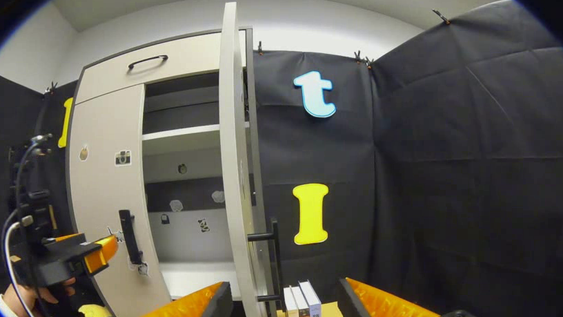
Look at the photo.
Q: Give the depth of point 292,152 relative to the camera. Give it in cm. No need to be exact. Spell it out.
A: Ninety-one centimetres
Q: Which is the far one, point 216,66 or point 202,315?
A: Point 216,66
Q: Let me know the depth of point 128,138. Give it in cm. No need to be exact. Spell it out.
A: Thirty-eight centimetres
